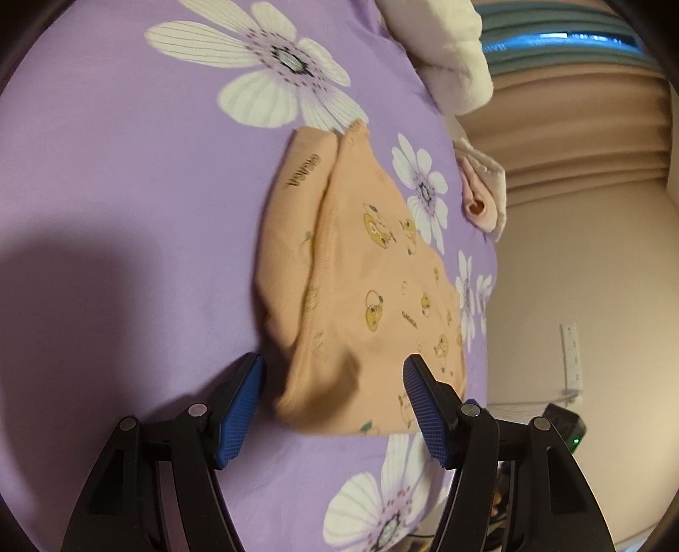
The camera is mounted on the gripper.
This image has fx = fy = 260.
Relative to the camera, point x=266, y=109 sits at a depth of 14.1 centimetres.
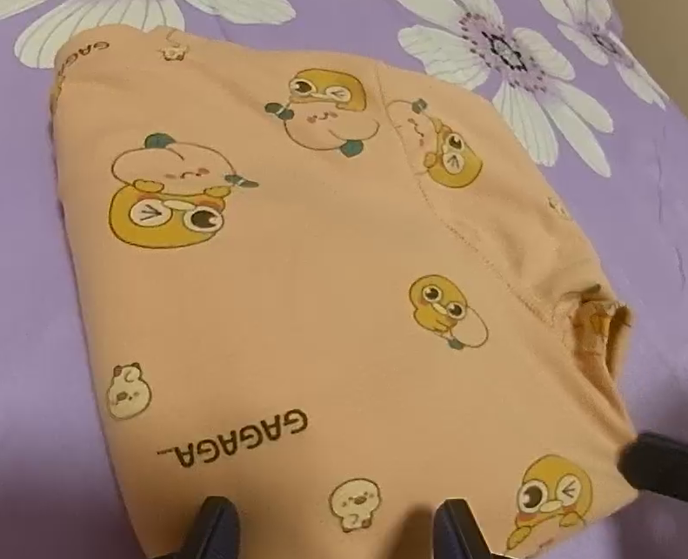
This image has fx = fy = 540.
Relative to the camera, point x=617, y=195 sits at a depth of 34.9 centimetres.
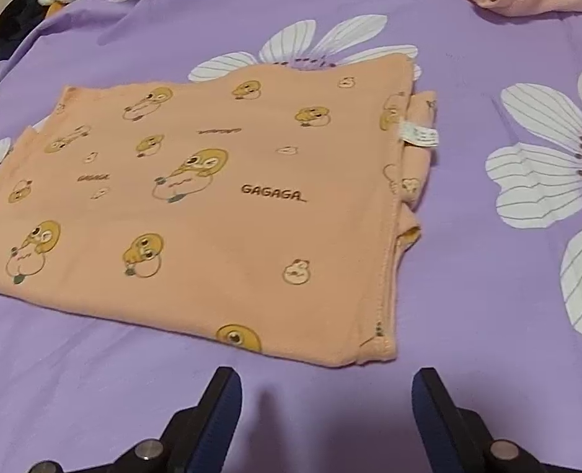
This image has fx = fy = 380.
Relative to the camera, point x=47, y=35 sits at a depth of 47.3 centimetres.
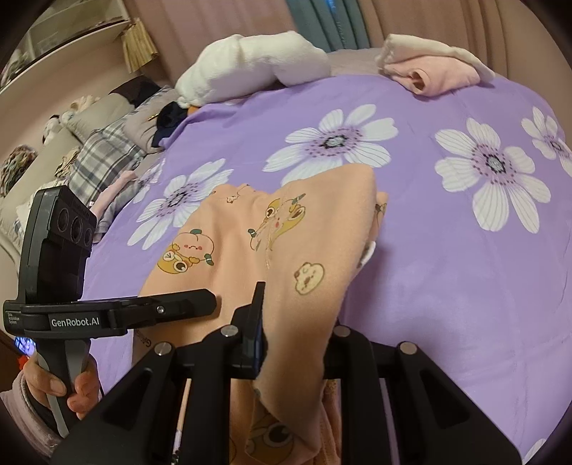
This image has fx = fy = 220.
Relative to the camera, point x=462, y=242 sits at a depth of 17.3 centimetres.
